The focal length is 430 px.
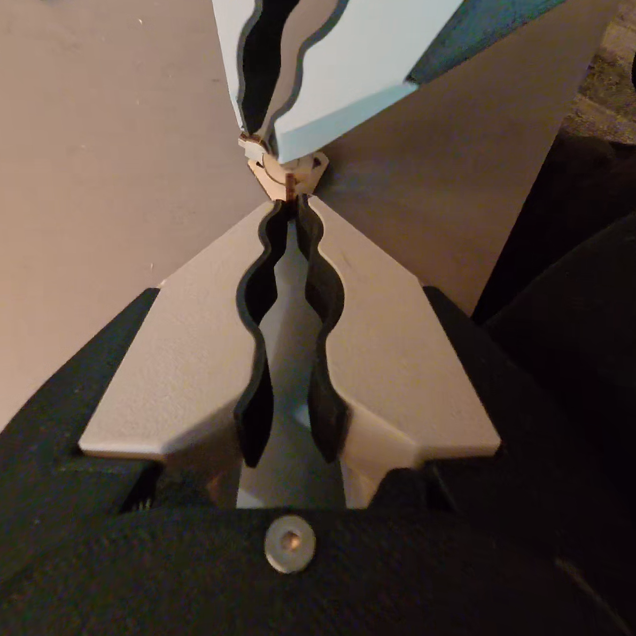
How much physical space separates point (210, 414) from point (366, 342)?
0.031 meters

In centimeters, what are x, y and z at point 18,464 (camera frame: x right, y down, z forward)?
(-4.3, 2.0, 6.4)

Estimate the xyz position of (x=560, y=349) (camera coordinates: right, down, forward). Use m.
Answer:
(0.086, 0.009, 0.162)

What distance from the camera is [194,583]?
5.2 cm

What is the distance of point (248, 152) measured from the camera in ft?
0.481

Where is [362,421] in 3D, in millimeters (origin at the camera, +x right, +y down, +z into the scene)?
(7, 15, 73)

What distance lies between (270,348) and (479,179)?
0.102m

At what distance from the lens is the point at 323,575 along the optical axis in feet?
0.174

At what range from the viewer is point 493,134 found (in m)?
0.166

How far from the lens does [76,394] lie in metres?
0.073

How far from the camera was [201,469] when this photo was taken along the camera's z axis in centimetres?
7.1

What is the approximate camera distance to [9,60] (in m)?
0.143

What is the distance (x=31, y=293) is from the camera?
5.47 inches

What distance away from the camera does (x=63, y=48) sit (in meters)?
0.146

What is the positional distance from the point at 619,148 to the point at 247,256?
11.51 inches
